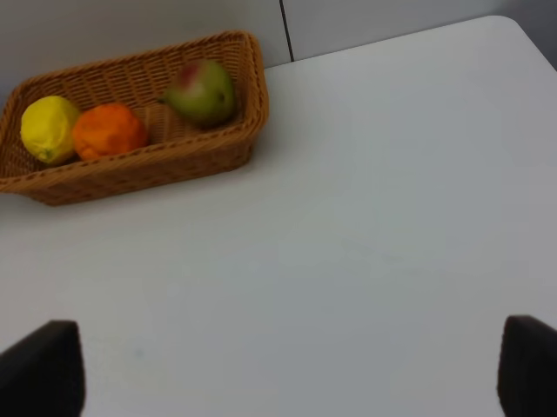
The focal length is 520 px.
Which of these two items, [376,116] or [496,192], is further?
[376,116]

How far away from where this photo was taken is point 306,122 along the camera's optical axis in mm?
583

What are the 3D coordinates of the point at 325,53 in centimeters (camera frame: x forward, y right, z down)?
(65.6, 6.0, -19.8)

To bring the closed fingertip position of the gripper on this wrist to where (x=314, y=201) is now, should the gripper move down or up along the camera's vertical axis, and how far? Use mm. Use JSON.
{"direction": "up", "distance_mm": 41}

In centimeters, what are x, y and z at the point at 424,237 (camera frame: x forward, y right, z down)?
(45.0, 12.6, 2.2)

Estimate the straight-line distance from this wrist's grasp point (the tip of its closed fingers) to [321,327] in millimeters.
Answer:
303

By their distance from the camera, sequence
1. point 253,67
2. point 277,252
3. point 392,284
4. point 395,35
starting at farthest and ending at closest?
1. point 395,35
2. point 253,67
3. point 277,252
4. point 392,284

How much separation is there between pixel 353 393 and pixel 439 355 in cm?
6.7

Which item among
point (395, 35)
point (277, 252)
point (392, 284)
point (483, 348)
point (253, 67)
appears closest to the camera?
point (483, 348)

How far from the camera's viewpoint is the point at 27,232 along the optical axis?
55.8 cm

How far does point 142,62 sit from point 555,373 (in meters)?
0.599

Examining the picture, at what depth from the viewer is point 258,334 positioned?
422 mm

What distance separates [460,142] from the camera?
20.23 inches

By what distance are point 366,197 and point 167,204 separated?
8.02 inches

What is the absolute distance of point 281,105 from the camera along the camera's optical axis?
0.612 m

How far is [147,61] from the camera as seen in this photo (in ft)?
2.037

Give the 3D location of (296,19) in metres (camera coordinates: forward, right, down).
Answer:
(0.613, 0.022, -0.224)

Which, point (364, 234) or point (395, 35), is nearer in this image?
point (364, 234)

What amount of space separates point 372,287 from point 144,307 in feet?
0.650

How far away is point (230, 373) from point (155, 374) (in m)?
0.062

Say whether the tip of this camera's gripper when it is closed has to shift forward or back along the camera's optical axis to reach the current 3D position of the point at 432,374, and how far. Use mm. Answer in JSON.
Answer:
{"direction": "forward", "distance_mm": 253}

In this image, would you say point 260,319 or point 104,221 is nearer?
point 260,319

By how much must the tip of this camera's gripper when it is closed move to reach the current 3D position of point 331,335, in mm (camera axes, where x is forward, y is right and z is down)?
(289, 37, 66)

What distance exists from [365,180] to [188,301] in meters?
0.202

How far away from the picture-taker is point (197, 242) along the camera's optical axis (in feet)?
1.641

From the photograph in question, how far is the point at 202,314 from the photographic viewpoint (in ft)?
1.464

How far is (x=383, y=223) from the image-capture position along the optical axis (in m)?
0.469
